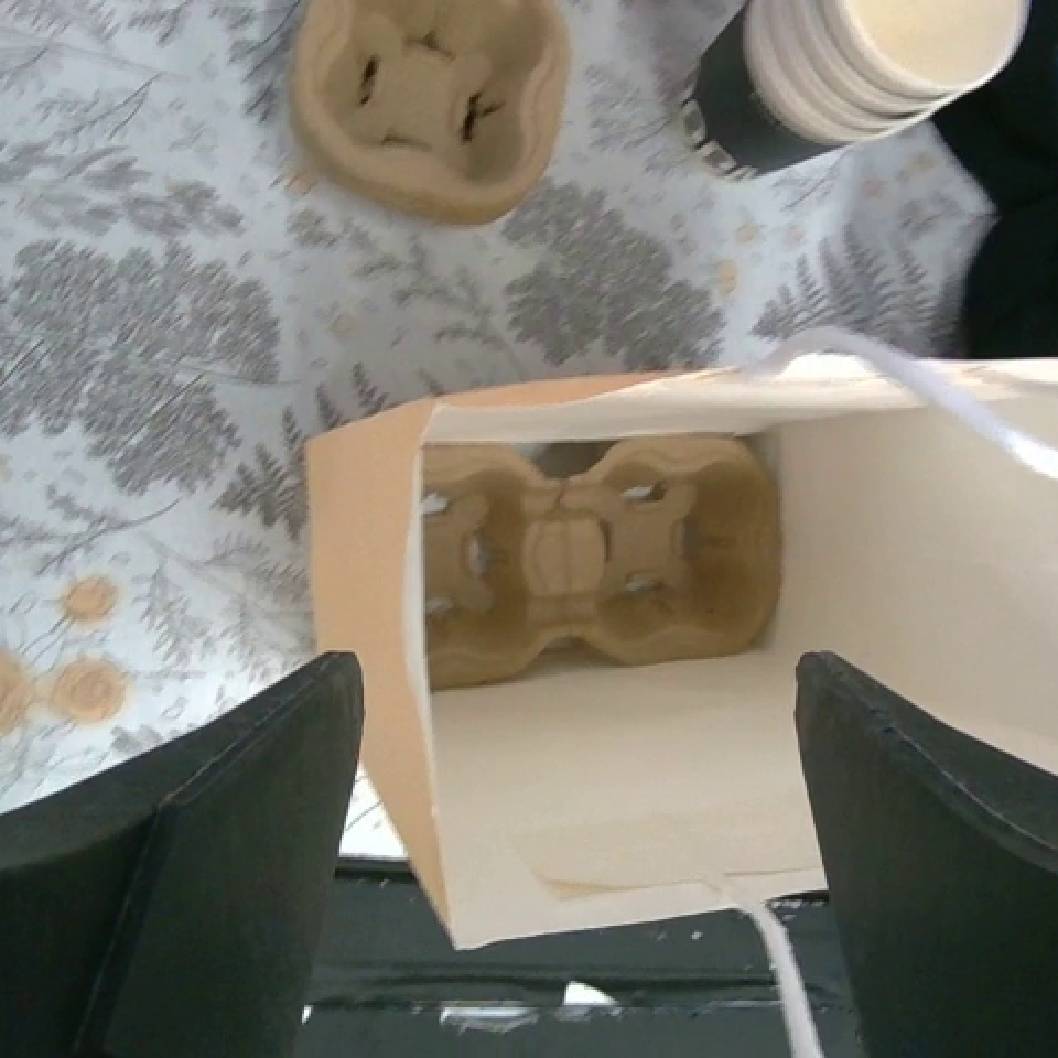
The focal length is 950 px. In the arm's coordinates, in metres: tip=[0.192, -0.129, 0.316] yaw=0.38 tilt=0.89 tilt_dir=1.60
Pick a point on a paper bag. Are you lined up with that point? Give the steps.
Paper bag: at (953, 534)
Where the gripper would land, going straight down: (329, 542)
Gap right in the picture ≈ 0.199 m
Gap up in the picture ≈ 0.008 m
Picture right, in the arm's axes = (cos(yaw), sin(yaw)) = (cos(0.38), sin(0.38)) = (0.929, 0.371)
Picture up, in the arm's axes = (-sin(yaw), cos(yaw)) = (-0.371, 0.929)
Move = gap right · picture right + gap up · picture up = 0.199 · (0.929, 0.371) + 0.008 · (-0.371, 0.929) = (0.182, 0.081) m
New position = tip + move = (0.192, -0.129) + (0.182, 0.081) = (0.374, -0.048) m
Length of the move = √(0.182² + 0.081²) = 0.199 m
Lined up (within 0.02 m)? 0.199 ≥ 0.02, so no
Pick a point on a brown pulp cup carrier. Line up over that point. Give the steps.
Brown pulp cup carrier: at (426, 78)
Where the gripper would land, going straight down: (329, 542)
Gap right in the picture ≈ 0.040 m
Gap up in the picture ≈ 0.203 m
Picture right, in the arm's axes = (cos(yaw), sin(yaw)) = (cos(0.38), sin(0.38)) = (0.929, 0.371)
Picture up, in the arm's axes = (-sin(yaw), cos(yaw)) = (-0.371, 0.929)
Move = gap right · picture right + gap up · picture up = 0.040 · (0.929, 0.371) + 0.203 · (-0.371, 0.929) = (-0.038, 0.203) m
New position = tip + move = (0.192, -0.129) + (-0.038, 0.203) = (0.154, 0.074) m
Length of the move = √((-0.038)² + 0.203²) = 0.207 m
Lined up before moving (within 0.02 m)? 0.207 ≥ 0.02, so no
